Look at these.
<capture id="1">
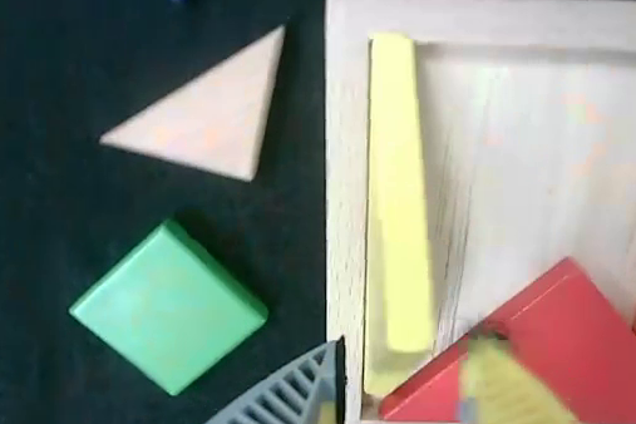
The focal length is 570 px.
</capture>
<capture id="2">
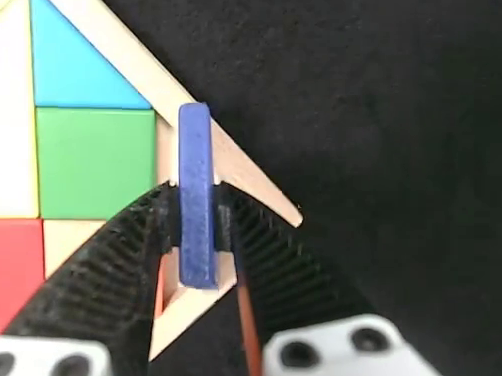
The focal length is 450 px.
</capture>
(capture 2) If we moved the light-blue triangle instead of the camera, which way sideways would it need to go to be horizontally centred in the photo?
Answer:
right
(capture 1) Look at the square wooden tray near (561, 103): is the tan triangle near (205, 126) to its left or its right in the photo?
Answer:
left
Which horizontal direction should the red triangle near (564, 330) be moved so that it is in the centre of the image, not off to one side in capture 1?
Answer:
left
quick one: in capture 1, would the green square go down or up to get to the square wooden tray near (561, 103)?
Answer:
up
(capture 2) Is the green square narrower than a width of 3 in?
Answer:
yes
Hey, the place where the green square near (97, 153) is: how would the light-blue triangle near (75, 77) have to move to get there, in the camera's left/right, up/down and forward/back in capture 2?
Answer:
right: 0.2 in, down: 0.9 in and forward: 0.1 in
